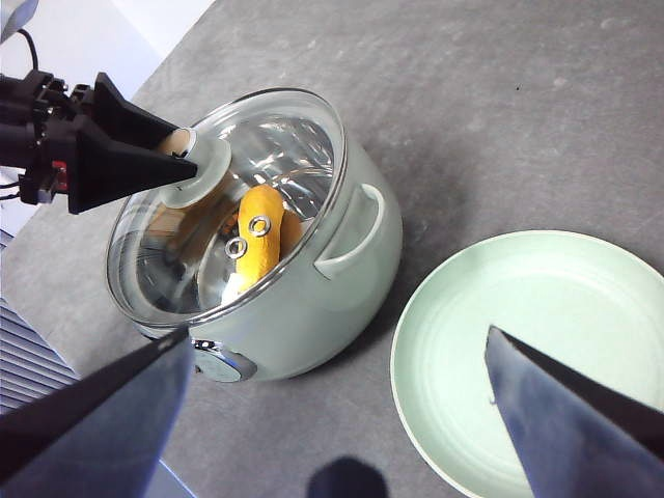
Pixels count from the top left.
The gripper needs to line up with the corn at pixel (x=260, y=237); what side-to-side move does that take (meters)? Digits only. Positive means left. +0.068
Report the distance the corn at pixel (x=260, y=237) lies ahead of the fingertips along the gripper's heading. Measure in meters. Digits only. 0.264
